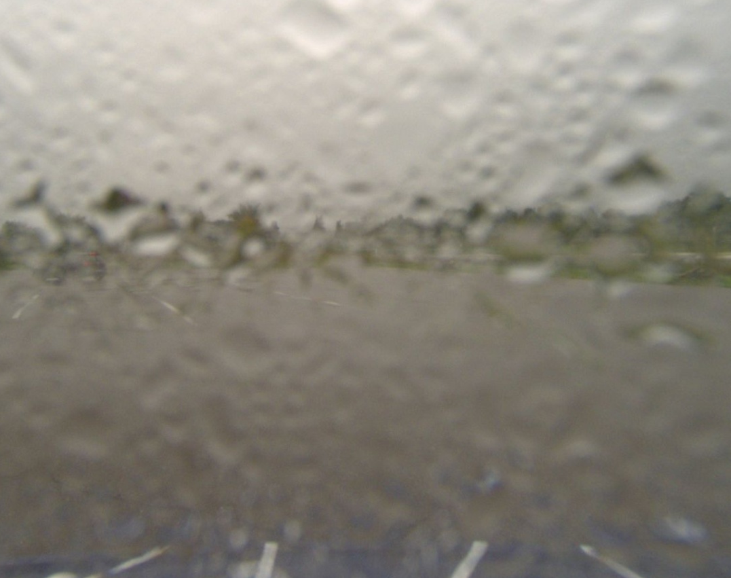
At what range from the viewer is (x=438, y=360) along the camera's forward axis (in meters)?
8.43

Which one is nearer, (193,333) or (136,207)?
(193,333)

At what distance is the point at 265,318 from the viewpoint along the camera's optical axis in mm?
12848

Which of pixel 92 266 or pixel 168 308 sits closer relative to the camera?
pixel 168 308

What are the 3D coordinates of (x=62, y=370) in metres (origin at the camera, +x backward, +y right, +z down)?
(-7.84, -4.08, 1.10)

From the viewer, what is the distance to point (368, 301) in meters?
16.3

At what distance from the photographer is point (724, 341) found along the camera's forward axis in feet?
31.3

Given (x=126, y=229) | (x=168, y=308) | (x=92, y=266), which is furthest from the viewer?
(x=126, y=229)

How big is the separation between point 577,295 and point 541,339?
264 inches

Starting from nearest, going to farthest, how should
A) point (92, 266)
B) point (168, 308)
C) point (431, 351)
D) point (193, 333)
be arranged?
point (431, 351) → point (193, 333) → point (168, 308) → point (92, 266)

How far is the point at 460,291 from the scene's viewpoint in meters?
17.9

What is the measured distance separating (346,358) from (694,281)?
1148 cm

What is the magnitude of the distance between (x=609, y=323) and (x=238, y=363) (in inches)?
260

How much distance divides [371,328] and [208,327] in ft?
10.2

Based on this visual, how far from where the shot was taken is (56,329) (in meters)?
11.7

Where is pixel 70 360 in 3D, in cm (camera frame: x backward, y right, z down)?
(-849, -430, 105)

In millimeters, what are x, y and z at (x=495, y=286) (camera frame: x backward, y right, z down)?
(-18686, 3533, -107)

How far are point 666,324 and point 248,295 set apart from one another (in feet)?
37.7

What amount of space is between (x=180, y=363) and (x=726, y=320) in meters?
8.97

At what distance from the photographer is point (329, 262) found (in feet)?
119

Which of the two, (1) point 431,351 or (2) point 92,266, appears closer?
(1) point 431,351

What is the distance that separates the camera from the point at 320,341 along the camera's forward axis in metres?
10.0

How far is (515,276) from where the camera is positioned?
73.3 ft
